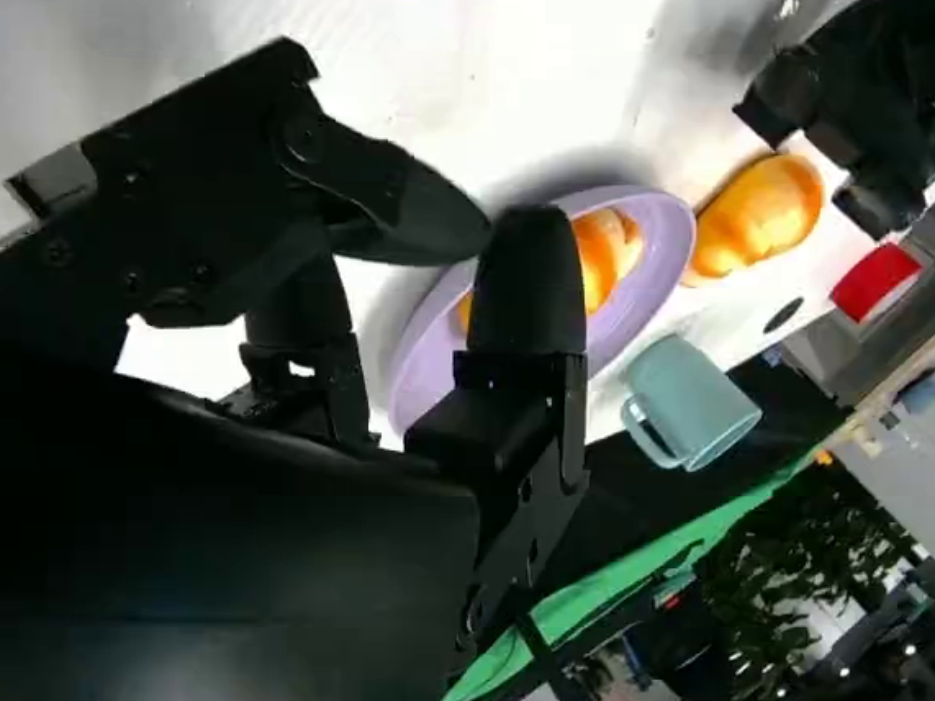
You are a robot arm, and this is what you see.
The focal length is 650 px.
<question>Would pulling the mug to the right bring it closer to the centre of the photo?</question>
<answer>no</answer>
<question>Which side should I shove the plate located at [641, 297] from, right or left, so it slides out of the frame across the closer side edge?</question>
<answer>left</answer>
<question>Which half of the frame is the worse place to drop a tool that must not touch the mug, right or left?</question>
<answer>right</answer>
